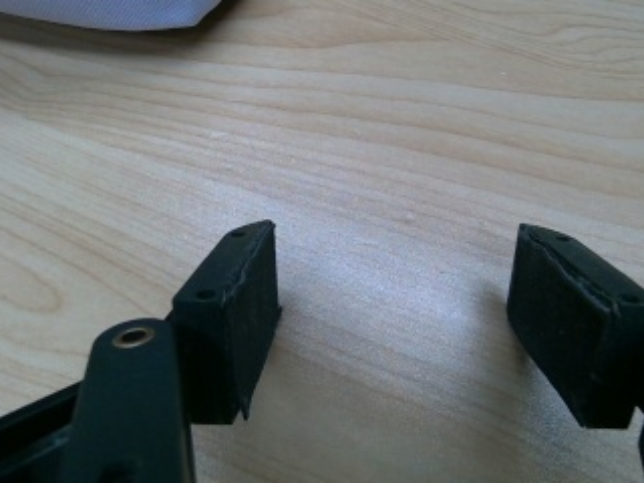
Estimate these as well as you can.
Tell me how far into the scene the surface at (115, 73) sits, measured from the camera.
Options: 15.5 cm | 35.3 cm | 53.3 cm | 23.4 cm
15.5 cm
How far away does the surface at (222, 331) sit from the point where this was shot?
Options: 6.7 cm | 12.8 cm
6.7 cm
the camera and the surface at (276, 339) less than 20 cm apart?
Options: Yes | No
Yes
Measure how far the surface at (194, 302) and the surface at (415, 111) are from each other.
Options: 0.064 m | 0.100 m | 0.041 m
0.100 m
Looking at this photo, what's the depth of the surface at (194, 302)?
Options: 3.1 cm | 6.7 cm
6.7 cm
